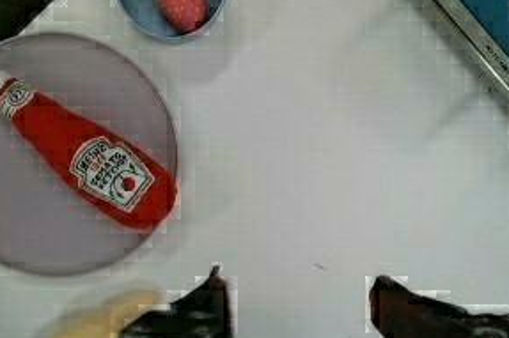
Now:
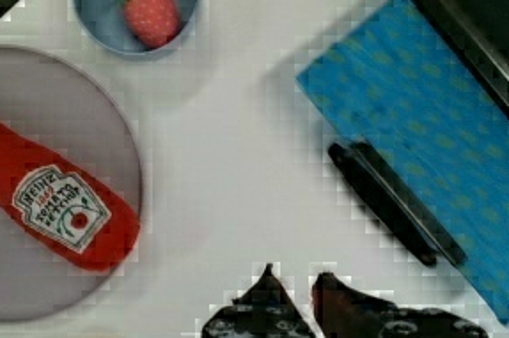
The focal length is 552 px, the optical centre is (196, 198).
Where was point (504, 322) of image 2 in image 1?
hidden
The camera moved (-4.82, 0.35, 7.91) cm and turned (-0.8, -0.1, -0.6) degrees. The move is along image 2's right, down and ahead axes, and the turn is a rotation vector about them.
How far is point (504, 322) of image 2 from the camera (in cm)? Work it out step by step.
Same point in image 1: hidden, so can't triangulate
Estimated depth ≈ 49.9 cm
